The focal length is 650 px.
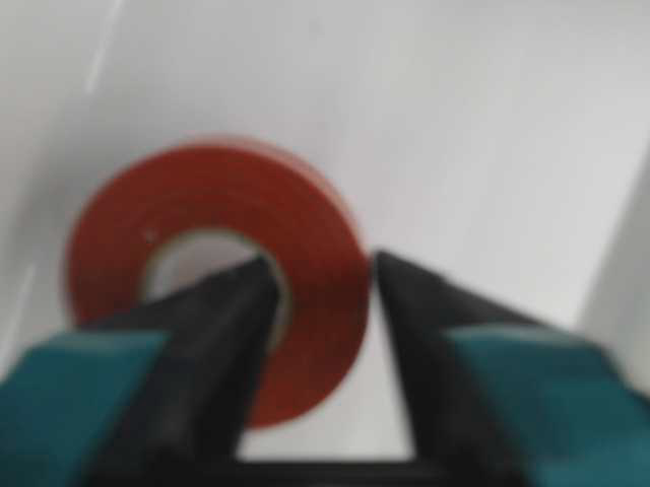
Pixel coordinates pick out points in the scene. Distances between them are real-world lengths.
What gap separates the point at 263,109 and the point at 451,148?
5.8 centimetres

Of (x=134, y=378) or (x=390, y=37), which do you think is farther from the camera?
(x=390, y=37)

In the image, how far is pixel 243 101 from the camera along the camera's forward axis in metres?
0.196

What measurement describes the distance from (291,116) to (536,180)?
3.03 inches

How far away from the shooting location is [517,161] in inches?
7.71

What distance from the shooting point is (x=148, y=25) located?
0.639 ft

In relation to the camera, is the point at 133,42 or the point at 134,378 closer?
the point at 134,378

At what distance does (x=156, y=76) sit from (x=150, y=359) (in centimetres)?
11.8

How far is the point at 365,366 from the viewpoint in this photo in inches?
7.95

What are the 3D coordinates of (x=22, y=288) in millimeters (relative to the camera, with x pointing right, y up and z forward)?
(-91, -16, 200)

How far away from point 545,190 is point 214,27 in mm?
112

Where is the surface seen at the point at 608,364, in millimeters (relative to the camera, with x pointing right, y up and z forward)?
(42, -18, 92)

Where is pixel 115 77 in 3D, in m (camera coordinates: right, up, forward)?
(-0.061, 0.049, 0.196)

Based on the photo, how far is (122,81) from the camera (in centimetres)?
19.6

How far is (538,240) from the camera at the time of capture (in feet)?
0.650

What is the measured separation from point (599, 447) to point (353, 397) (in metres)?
0.120

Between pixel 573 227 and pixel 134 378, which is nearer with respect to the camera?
pixel 134 378

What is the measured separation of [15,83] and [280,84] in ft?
0.243

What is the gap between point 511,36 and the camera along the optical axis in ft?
0.631

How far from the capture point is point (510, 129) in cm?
19.5

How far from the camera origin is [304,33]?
0.636 feet
